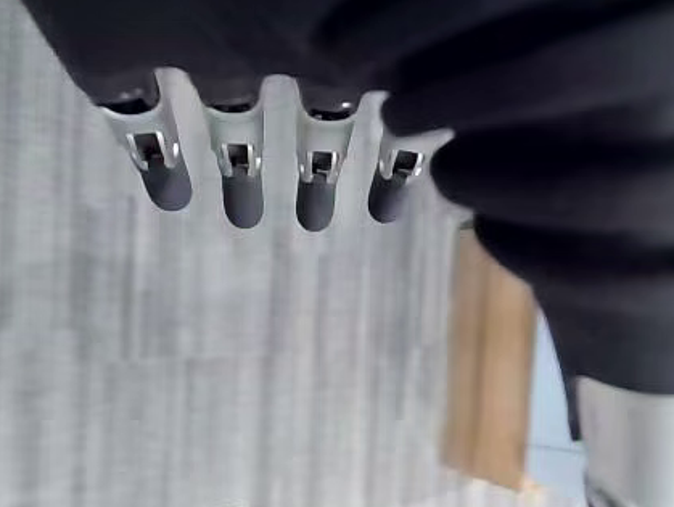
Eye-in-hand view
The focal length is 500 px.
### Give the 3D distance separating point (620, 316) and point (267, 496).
~75.3 centimetres

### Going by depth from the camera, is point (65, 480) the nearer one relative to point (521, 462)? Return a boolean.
true

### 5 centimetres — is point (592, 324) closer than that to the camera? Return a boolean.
false

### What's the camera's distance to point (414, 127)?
~7.4 centimetres

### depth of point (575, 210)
~6.0 centimetres

